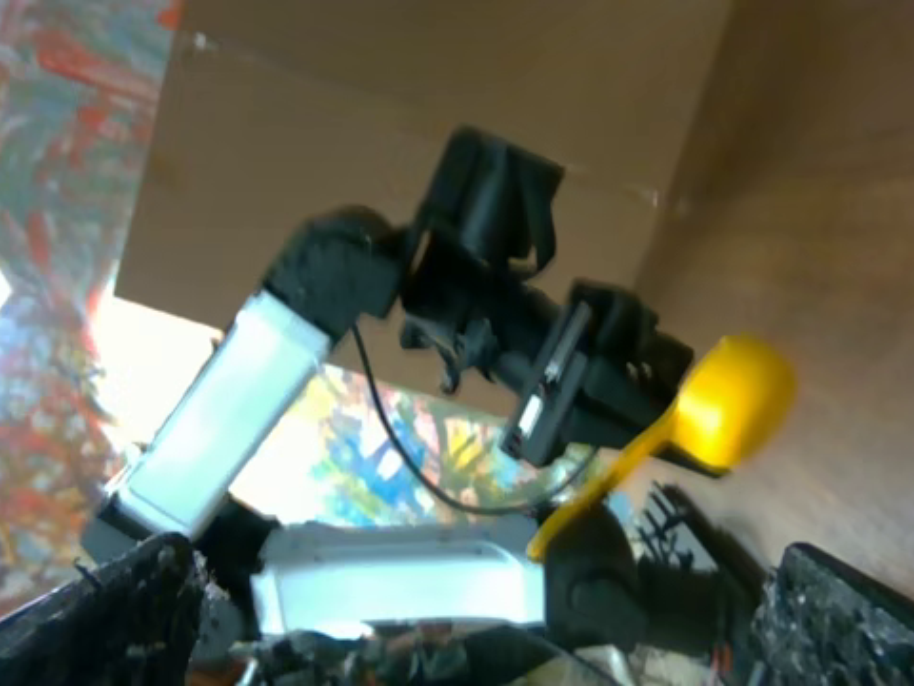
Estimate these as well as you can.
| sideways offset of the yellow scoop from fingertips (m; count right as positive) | 0.099 |
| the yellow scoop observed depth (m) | 0.268 |
